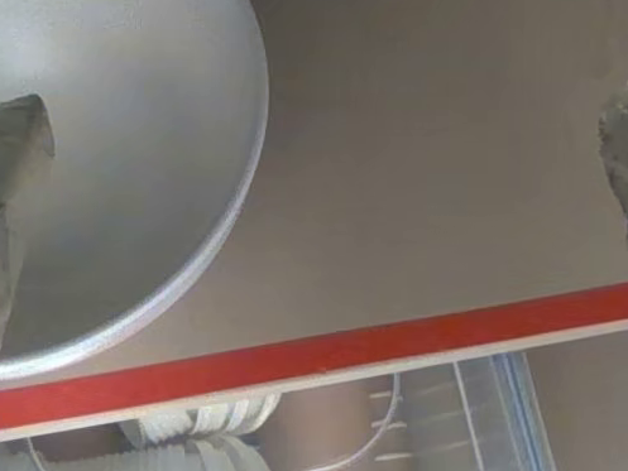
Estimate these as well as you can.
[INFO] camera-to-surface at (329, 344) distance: 21.2 cm
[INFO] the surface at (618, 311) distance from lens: 22.0 cm
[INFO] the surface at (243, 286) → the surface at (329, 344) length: 2.7 cm
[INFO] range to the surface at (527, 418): 40.4 cm
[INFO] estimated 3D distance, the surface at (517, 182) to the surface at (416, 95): 3.9 cm
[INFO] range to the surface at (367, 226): 22.6 cm
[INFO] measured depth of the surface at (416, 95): 24.3 cm
